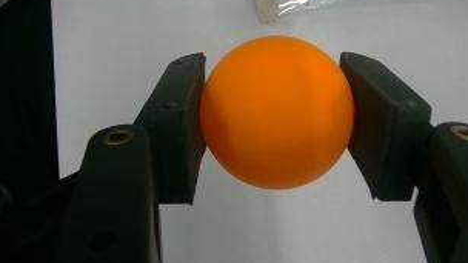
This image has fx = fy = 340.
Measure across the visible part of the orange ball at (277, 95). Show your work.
Actual size ≈ 4.3 cm
Endpoints: (277, 37), (277, 188)
Size in the image = 188 - 37 = 151 px
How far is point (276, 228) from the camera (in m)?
0.217
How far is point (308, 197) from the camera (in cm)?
21.9
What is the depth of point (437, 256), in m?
0.067
